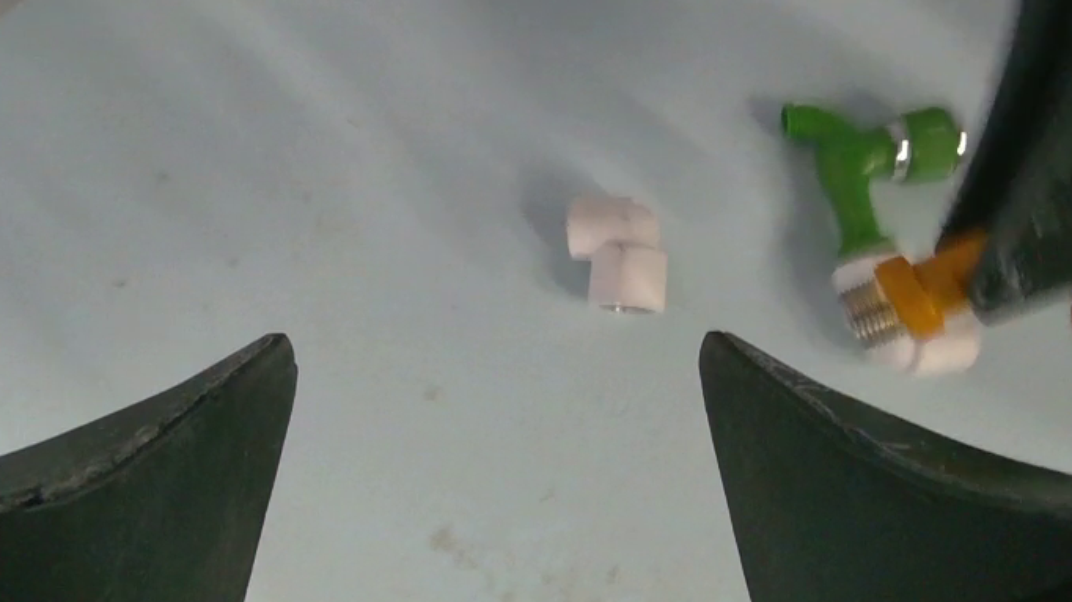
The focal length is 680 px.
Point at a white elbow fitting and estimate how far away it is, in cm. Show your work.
Pixel: (613, 233)
Edges: (571, 255), (665, 255)
Apparent size = 665 − 571 = 94 px
True size ≈ 4.7 cm
Distance = focal length × true size / apparent size = 680 × 4.7 / 94 = 34.0 cm
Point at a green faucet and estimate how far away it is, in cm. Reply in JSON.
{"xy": [909, 150], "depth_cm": 33.7}
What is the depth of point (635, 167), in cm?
37.6
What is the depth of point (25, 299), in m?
0.377
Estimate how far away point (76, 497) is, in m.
0.073
